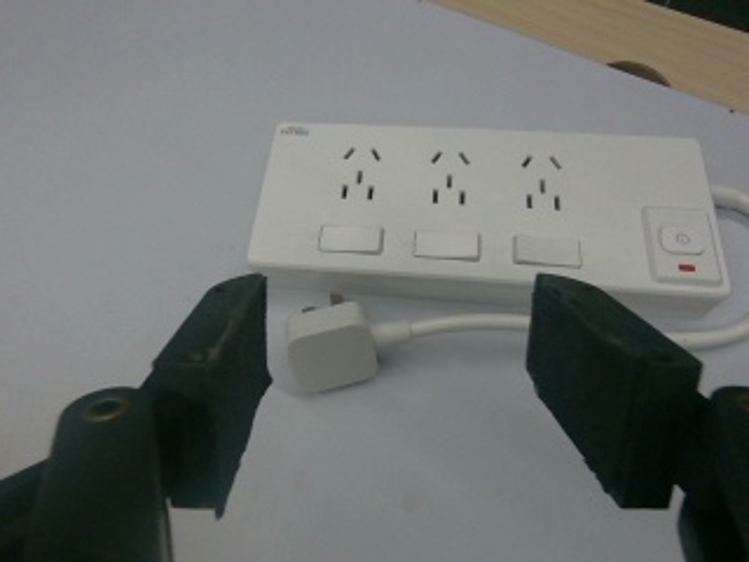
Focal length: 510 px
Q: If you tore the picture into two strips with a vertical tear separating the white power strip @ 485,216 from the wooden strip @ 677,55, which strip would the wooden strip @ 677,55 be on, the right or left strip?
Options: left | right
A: right
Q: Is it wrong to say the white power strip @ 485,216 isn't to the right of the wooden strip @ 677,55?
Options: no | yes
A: no
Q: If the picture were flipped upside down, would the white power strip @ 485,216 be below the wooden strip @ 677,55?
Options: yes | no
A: no
